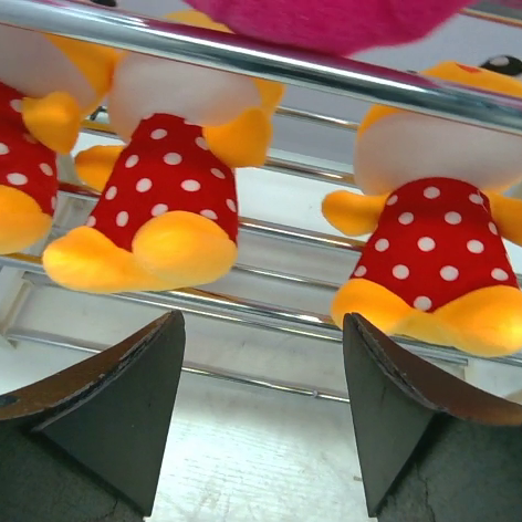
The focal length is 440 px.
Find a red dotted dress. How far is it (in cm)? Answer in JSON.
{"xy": [435, 249], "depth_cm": 22.5}
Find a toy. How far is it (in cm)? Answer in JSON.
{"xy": [160, 231], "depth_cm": 18.7}
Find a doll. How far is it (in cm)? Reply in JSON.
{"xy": [18, 89], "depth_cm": 23.4}
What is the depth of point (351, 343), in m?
0.13
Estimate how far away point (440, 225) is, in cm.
22.9
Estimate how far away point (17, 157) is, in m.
0.23
